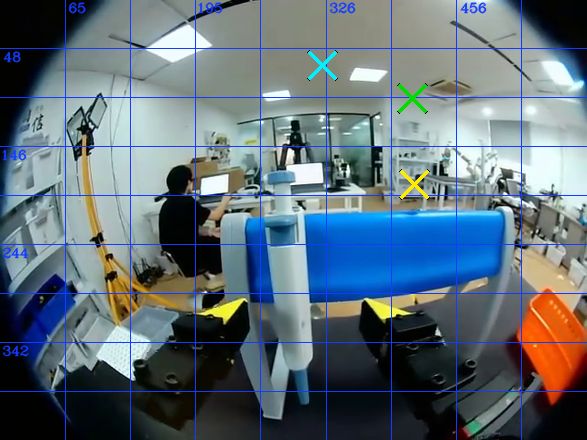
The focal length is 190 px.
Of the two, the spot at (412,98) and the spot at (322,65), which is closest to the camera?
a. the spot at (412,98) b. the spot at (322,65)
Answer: b
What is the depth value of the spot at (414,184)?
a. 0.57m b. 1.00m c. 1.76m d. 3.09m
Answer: d
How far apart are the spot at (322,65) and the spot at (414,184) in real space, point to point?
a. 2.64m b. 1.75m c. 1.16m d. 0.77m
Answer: a
